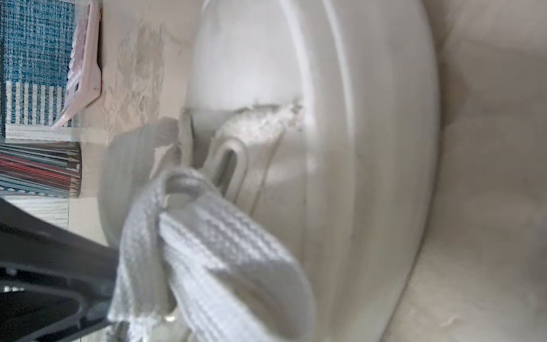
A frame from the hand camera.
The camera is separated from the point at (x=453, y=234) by 4.6in.
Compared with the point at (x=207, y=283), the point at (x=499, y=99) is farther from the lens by 0.9in.
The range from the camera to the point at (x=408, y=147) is 4.3in.
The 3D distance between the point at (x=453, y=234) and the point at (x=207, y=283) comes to 2.8in.
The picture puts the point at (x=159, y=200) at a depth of 3.9in.
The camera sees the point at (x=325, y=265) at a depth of 4.0in.
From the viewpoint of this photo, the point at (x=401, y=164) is 4.2in away.
